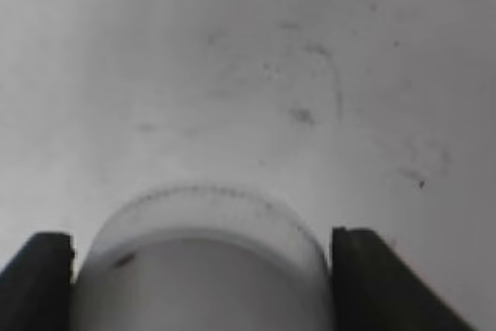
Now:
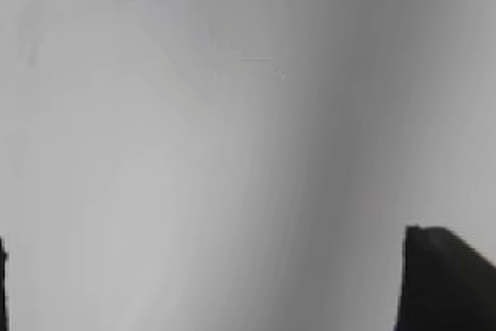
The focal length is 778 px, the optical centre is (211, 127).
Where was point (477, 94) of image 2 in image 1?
out of view
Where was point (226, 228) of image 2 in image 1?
out of view
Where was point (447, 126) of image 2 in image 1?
out of view
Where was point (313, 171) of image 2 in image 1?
out of view
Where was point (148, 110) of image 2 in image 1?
out of view
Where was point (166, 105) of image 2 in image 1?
out of view
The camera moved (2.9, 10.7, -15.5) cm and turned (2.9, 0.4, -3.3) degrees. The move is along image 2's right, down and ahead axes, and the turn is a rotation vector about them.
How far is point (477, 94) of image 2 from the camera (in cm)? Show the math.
Same point in image 1: out of view, so can't triangulate
Depth ~ 33.5 cm
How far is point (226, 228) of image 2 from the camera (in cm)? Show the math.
Same point in image 1: out of view, so can't triangulate
Depth ~ 34.8 cm
